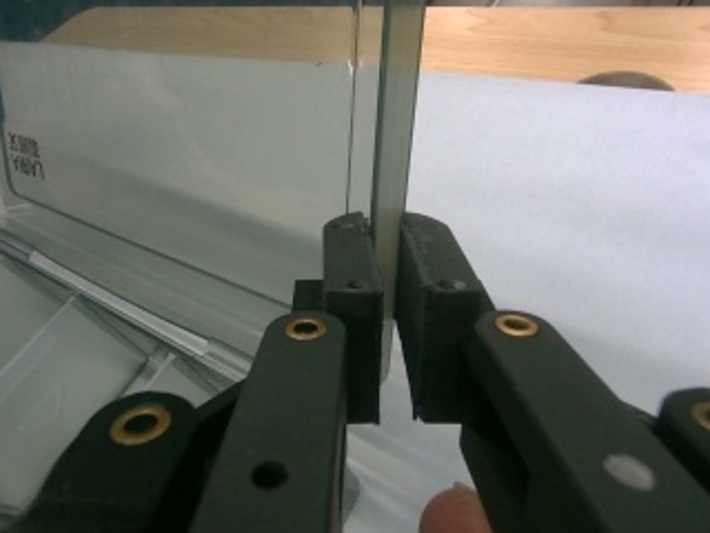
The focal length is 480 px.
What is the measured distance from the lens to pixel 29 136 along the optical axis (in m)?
0.19

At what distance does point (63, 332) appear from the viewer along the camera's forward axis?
0.15 m

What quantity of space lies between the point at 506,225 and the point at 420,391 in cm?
10.9

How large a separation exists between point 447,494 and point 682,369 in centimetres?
7.3

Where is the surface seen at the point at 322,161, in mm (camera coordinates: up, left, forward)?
(28, 9, 129)

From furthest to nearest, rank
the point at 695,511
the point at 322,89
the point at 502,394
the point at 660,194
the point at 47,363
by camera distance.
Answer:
the point at 660,194 → the point at 47,363 → the point at 322,89 → the point at 502,394 → the point at 695,511

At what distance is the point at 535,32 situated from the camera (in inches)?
11.03

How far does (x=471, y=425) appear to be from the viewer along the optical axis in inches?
3.10

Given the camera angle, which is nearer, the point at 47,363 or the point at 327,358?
the point at 327,358

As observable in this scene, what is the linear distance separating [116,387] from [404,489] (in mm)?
106

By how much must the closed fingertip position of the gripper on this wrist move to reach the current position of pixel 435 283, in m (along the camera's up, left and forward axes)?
(0.004, -0.006, -0.032)

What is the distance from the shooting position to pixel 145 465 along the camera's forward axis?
52 mm

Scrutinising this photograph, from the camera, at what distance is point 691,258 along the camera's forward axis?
0.15 metres

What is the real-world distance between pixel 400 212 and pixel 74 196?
0.482 feet

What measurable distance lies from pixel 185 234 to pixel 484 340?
13.1 centimetres

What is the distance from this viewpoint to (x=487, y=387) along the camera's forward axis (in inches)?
2.67

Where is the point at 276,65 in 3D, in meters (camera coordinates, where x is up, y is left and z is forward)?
(0.053, 0.021, 0.126)

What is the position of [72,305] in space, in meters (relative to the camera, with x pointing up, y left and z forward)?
(-0.012, 0.087, 0.146)

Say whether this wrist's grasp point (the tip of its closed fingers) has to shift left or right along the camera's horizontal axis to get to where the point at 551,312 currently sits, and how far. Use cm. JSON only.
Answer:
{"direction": "right", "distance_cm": 5.4}

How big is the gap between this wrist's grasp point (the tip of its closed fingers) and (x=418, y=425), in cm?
5.0

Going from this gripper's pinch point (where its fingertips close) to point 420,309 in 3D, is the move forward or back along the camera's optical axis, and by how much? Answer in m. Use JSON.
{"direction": "back", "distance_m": 0.031}

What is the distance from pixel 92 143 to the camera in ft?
0.58

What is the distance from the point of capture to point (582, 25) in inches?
10.71

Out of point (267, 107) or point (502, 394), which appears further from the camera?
point (267, 107)

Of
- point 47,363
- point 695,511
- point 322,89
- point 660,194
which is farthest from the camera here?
point 660,194

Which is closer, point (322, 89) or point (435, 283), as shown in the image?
point (435, 283)

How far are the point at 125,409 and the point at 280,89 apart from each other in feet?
0.31
